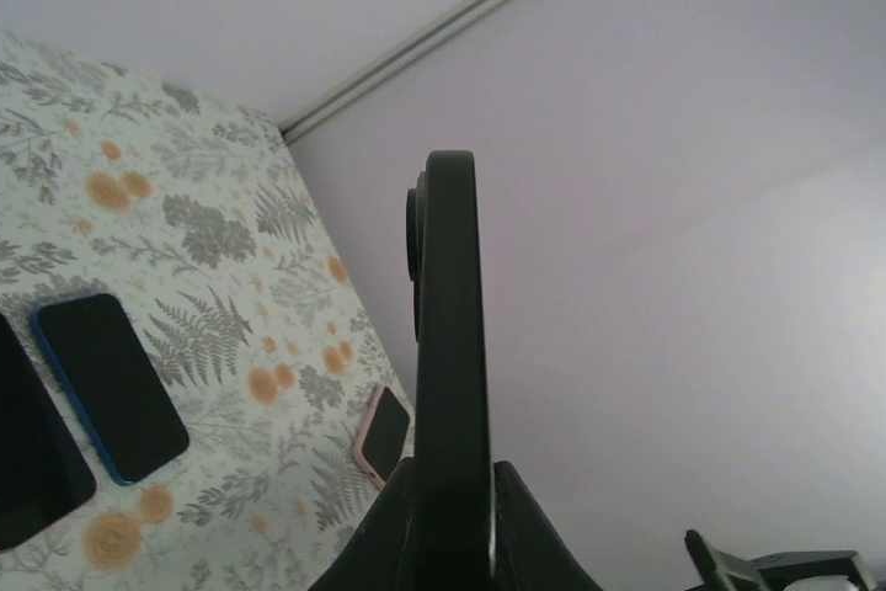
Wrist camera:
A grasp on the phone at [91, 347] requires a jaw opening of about 6.7 cm.
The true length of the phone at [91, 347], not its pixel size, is 14.4 cm.
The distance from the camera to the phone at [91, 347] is 40.4 cm.
